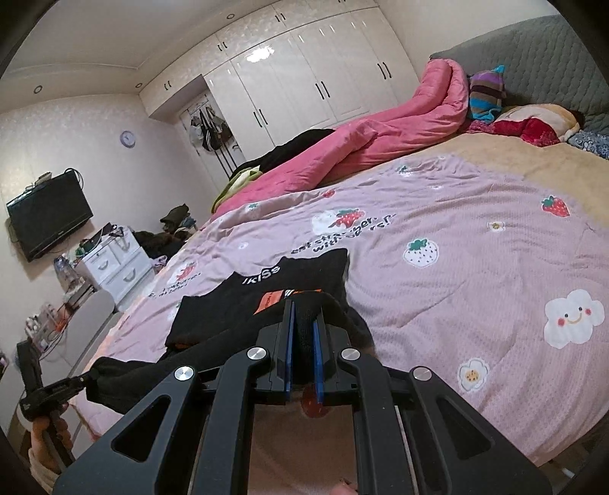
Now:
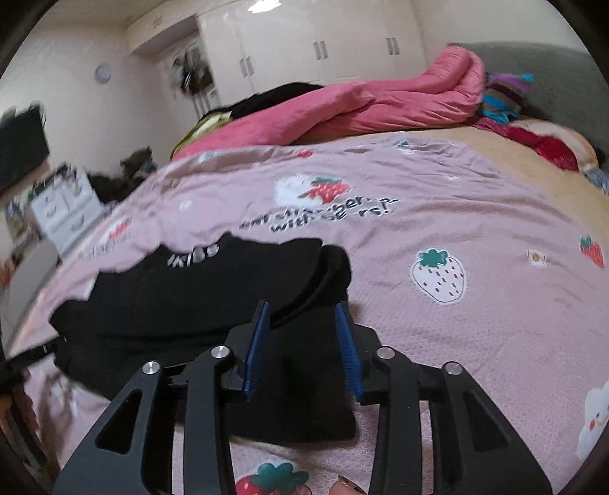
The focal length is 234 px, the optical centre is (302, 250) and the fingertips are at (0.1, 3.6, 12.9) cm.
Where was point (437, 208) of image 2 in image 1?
[422, 213]
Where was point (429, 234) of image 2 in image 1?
[415, 231]
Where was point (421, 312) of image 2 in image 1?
[408, 274]
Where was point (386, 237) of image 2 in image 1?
[388, 239]
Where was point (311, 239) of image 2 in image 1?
[339, 249]
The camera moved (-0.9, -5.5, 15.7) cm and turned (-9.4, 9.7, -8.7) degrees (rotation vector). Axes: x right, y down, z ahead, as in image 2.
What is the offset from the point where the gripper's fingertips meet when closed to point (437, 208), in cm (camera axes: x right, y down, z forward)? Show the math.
In image 1: (422, 213)
Lens distortion: significant, but it mostly cancels in the depth
Without the rotation = (422, 213) rotated by (9.4, -9.7, 8.7) degrees = (385, 192)
Disparity in x = 385 - 437 = -52 px
Pixels from centre = 385 - 302 = 83 px
Depth = (focal length · move right - pixels from centre · move ahead) / disparity = (234 · (-0.9) - 83 · 15.7) / (-52) = (-210.6 - 1303.1) / (-52) = -1513.7 / (-52) = 29.1 cm
Right of the camera ≈ 19.4 cm
Down from the camera ≈ -6.0 cm
Offset = (right, down, depth) - fingertips = (19.4, -6.0, 29.1) - (0.1, 3.6, 12.9) = (19.3, -9.6, 16.2) cm
Between the fingers? no
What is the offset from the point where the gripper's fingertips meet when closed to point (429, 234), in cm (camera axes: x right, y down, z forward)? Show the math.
In image 1: (415, 231)
Lens distortion: significant, but it mostly cancels in the depth
Without the rotation = (415, 231) rotated by (9.4, -9.7, 8.7) degrees = (376, 208)
Disparity in x = 376 - 429 = -53 px
Pixels from centre = 376 - 302 = 74 px
Depth = (focal length · move right - pixels from centre · move ahead) / disparity = (234 · (-0.9) - 74 · 15.7) / (-53) = (-210.6 - 1161.8) / (-53) = -1372.4 / (-53) = 25.9 cm
Right of the camera ≈ 15.7 cm
Down from the camera ≈ -2.0 cm
Offset = (right, down, depth) - fingertips = (15.7, -2.0, 25.9) - (0.1, 3.6, 12.9) = (15.6, -5.6, 13.0) cm
Between the fingers? no
